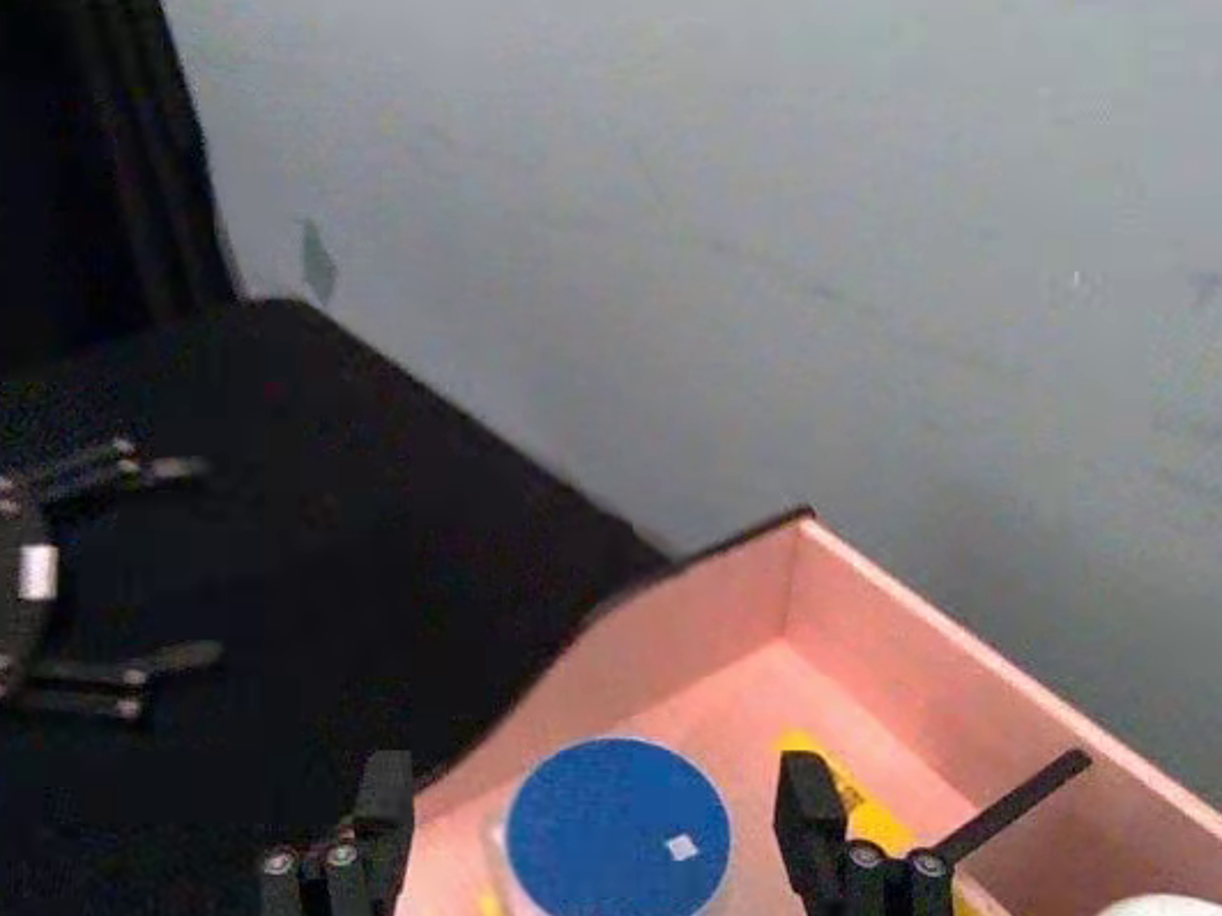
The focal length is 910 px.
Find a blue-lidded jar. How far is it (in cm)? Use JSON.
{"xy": [617, 838], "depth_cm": 20.5}
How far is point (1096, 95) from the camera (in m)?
0.242
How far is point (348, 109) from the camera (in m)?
0.586
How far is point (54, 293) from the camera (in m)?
0.806
